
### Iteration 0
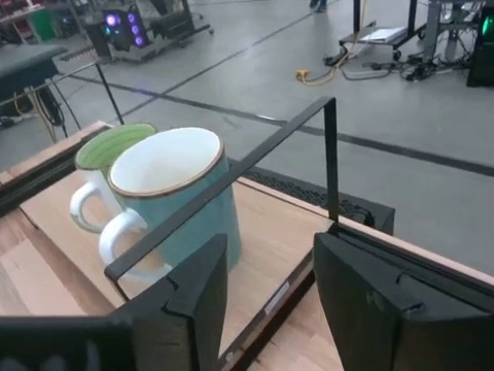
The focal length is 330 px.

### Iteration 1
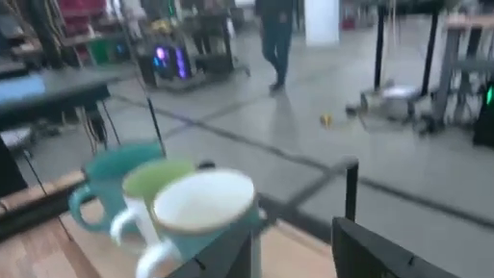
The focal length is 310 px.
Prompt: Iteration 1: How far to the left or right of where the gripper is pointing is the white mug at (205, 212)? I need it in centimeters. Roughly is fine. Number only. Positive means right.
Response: -6

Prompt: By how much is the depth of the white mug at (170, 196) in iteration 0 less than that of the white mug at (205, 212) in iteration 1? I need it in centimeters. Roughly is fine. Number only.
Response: 4

